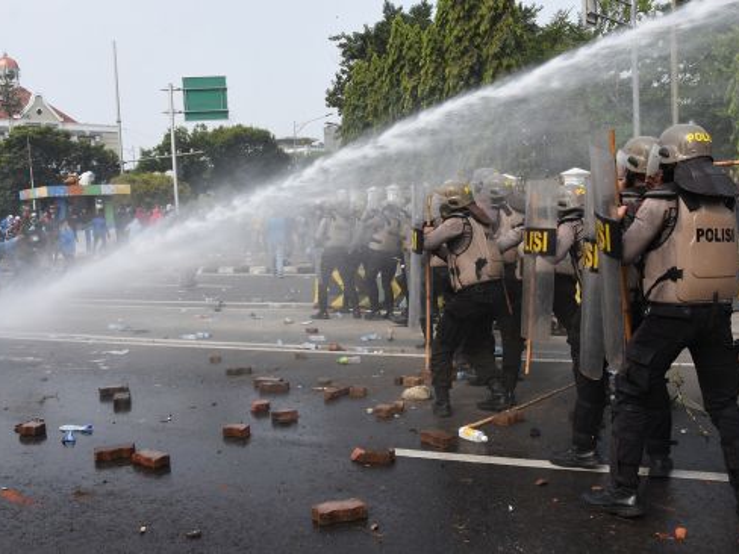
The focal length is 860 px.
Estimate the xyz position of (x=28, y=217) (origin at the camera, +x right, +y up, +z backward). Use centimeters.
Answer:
(-1141, 200, -2875)

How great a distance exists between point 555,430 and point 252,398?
278 centimetres

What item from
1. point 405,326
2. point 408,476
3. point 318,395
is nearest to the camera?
point 408,476

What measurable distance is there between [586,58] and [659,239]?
684 centimetres

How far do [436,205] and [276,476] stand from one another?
3252 mm

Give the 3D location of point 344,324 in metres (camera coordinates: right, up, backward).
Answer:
(-0.36, -0.69, -12.30)

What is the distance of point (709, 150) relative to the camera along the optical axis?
14.3ft

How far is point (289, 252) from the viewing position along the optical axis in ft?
75.9

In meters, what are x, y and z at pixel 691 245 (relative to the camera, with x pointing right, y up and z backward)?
(1.59, 0.15, -4.21)

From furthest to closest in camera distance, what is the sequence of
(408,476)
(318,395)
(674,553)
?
1. (318,395)
2. (408,476)
3. (674,553)

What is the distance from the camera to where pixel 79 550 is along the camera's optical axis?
4.26 m

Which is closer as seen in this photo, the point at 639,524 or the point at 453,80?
the point at 639,524

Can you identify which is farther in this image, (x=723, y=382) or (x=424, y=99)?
(x=424, y=99)

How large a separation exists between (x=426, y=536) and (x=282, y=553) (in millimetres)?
724

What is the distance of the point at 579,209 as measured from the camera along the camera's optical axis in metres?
6.44

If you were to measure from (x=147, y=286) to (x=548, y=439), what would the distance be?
14873mm

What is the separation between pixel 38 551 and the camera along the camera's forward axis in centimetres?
426

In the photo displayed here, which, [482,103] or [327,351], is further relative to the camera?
[482,103]

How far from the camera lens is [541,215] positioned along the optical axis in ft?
21.0

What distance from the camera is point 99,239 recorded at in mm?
27995

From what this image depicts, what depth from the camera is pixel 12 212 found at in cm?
6479

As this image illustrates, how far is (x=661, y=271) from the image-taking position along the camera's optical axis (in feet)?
14.1

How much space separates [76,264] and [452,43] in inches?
409
